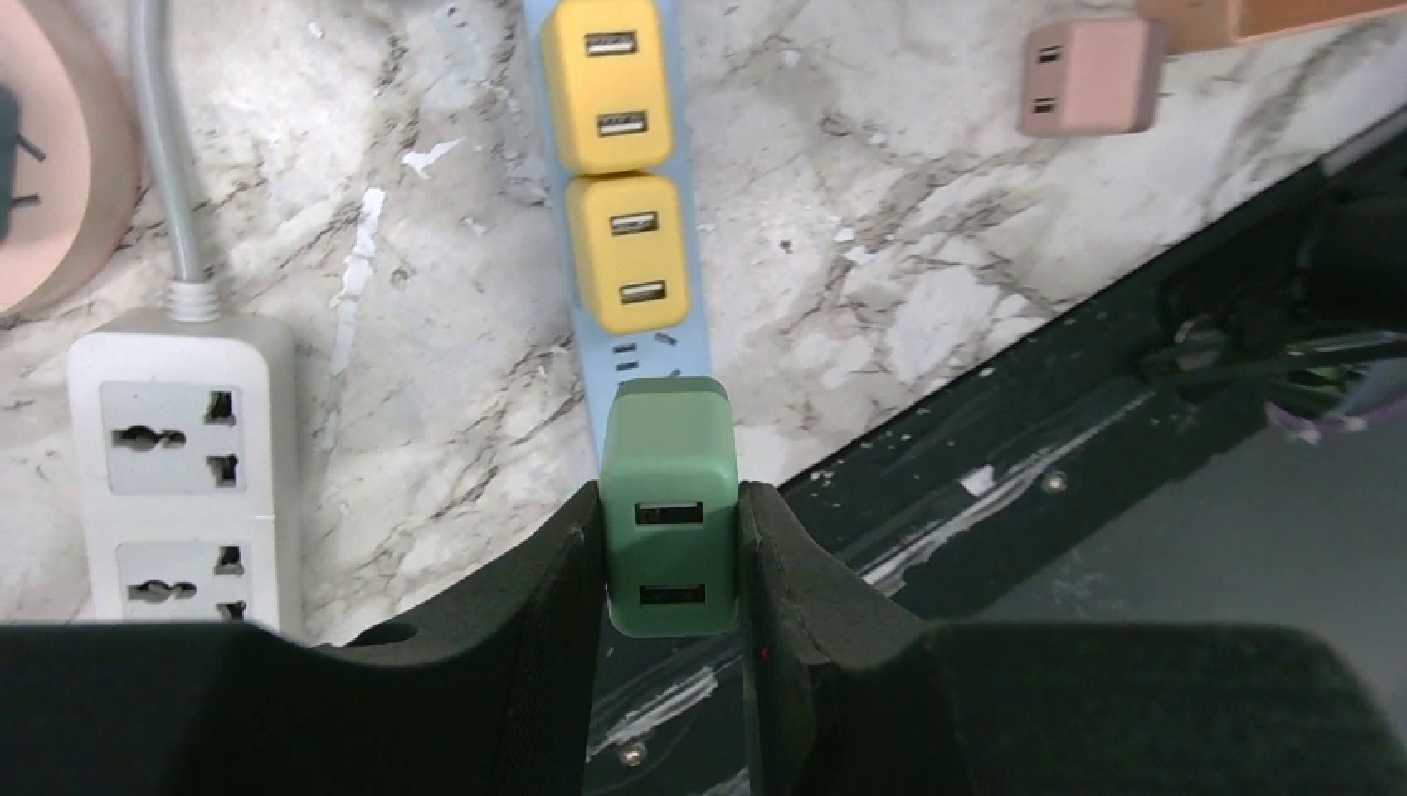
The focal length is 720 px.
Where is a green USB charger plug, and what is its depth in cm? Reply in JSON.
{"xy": [671, 451], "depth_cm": 12.7}
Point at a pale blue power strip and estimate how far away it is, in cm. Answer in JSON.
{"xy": [666, 352], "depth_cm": 24.5}
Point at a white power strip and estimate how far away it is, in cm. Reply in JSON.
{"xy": [183, 405], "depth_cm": 20.3}
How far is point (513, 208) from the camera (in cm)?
24.3
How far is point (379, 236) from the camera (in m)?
0.233
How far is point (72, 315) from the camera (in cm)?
21.3
